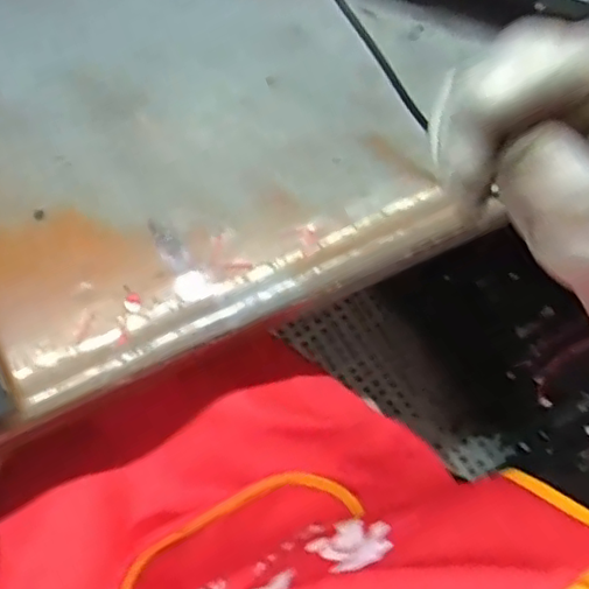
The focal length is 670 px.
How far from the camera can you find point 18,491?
1.718ft

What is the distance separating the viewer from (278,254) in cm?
46.0

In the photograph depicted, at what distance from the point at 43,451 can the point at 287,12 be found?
1.323 ft

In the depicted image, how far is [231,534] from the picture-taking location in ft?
1.69

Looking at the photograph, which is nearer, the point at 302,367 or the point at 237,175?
the point at 237,175

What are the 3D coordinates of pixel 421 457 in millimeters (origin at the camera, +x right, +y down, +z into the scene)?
(96, 125, 564)

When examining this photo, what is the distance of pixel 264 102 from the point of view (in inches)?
19.46

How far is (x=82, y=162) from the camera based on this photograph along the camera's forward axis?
0.46 metres

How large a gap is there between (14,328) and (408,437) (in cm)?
32.2

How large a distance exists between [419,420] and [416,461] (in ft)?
2.25

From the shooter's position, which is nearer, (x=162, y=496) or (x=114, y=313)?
(x=114, y=313)

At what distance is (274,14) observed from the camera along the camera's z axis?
518 mm

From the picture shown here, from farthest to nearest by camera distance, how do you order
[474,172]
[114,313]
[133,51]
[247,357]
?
[247,357] → [133,51] → [114,313] → [474,172]

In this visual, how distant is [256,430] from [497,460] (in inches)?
32.11

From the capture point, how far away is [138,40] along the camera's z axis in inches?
19.40

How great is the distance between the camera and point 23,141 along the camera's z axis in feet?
1.49

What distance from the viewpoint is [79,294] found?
433mm

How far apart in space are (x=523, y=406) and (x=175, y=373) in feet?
2.45

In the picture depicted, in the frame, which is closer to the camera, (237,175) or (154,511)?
(237,175)

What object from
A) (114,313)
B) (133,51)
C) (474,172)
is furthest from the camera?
(133,51)

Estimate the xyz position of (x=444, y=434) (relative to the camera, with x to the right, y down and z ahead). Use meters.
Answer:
(0.250, 0.232, 1.231)

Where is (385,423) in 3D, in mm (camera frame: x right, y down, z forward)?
(70, 102, 576)

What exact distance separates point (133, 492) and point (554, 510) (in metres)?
0.31
